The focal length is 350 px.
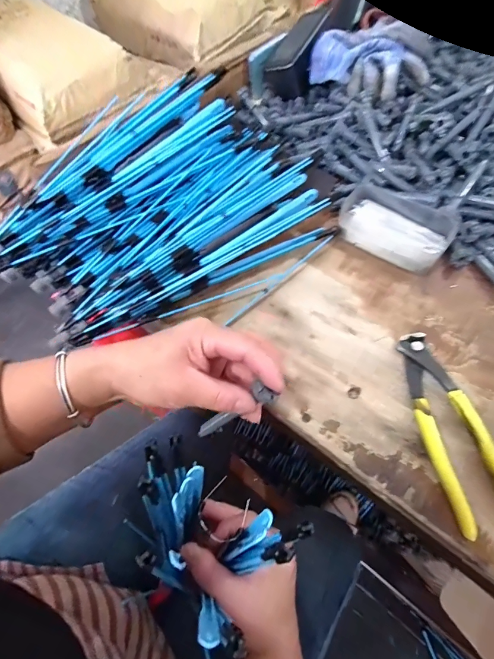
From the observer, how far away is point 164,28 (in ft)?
5.207

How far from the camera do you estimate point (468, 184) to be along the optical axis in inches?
15.77

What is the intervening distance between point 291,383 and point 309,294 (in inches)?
4.11

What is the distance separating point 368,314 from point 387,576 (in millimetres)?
800

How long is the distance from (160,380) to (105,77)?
5.091 ft

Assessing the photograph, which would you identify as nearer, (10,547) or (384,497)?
(384,497)

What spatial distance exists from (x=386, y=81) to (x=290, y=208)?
25.0 centimetres

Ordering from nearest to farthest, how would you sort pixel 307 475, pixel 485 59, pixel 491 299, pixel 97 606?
1. pixel 97 606
2. pixel 491 299
3. pixel 485 59
4. pixel 307 475

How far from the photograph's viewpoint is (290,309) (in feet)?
1.212

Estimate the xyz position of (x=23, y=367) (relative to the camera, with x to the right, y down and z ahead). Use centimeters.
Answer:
(-15.9, 2.7, 24.8)

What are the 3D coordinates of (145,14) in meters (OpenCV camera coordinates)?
(-0.462, -1.439, 1.595)

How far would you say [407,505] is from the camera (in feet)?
0.892

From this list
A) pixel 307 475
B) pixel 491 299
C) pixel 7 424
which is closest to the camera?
pixel 7 424

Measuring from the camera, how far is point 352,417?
309 mm

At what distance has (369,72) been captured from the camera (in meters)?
0.455

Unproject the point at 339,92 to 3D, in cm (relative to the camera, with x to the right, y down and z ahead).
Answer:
(12.5, -32.1, 47.3)

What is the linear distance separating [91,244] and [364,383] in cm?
31.3

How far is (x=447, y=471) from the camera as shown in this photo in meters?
0.272

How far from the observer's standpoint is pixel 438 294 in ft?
1.222

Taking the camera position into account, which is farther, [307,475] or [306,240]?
[307,475]

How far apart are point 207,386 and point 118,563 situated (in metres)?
0.284

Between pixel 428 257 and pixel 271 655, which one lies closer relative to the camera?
pixel 271 655

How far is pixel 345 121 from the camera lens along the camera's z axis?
45.8 centimetres
